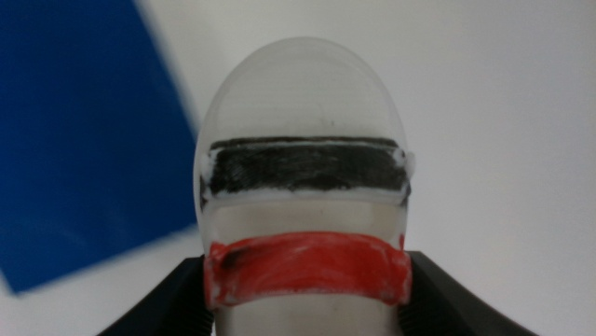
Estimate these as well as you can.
**Question:** The point at (214, 214) — depth?
**Answer:** Somewhere near 0.090 meters.

**Question:** Between the red strap at (307, 267) and the point at (588, 185), what's closest to the camera?
**Answer:** Going with the red strap at (307, 267).

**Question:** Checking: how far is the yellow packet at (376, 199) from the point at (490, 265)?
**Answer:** The camera can't see the yellow packet from here.

**Question:** how far away is the point at (548, 137) from the camera in this shot
**Answer:** 0.241 meters from the camera.

